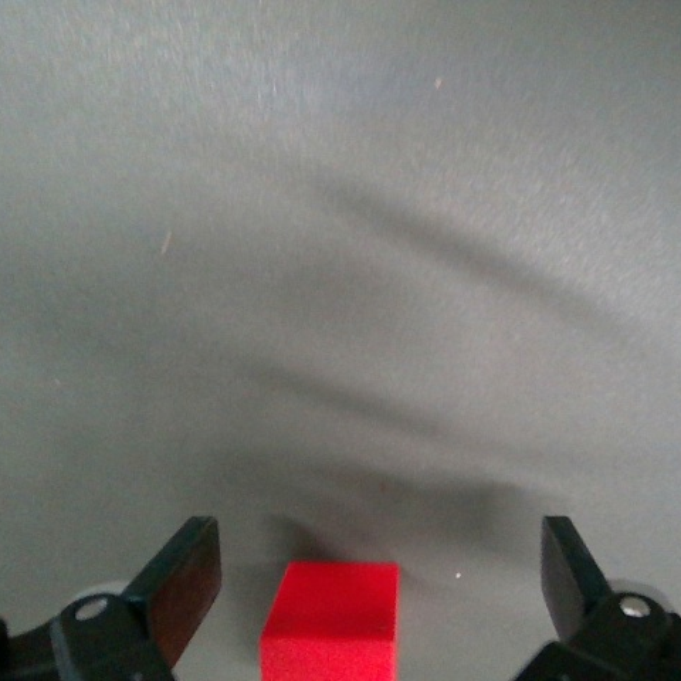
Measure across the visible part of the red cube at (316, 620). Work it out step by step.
Physical size ≈ 3.5 cm
Endpoints: (266, 620), (397, 620)
Size in the image = 397 - 266 = 131 px
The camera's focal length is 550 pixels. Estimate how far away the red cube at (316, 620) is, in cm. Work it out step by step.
Distance from the camera = focal length · physical size / size in the image = 550 · 3.5 / 131 = 14.7 cm
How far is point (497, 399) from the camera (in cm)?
16.2
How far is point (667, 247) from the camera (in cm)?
15.6
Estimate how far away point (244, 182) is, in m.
0.153
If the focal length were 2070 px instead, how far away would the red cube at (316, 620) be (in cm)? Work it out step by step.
Distance from the camera = focal length · physical size / size in the image = 2070 · 3.5 / 131 = 55.3 cm
